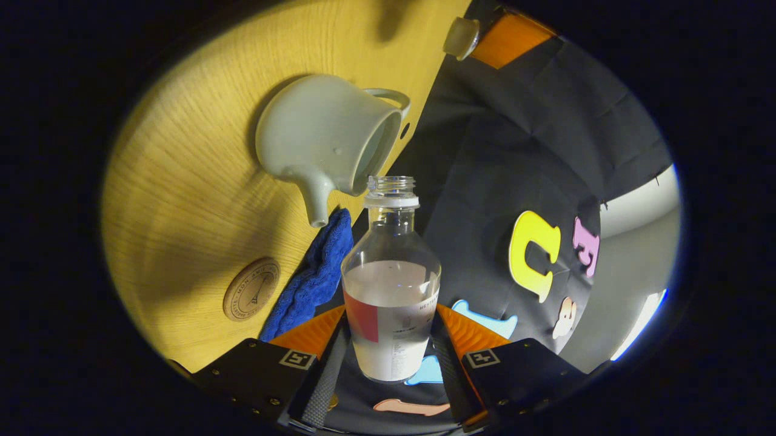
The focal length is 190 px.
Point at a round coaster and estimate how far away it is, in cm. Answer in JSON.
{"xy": [251, 288], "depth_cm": 13.6}
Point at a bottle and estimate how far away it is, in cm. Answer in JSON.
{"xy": [391, 268], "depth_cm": 9.2}
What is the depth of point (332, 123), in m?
0.07
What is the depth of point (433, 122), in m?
0.68
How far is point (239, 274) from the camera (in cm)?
11.9
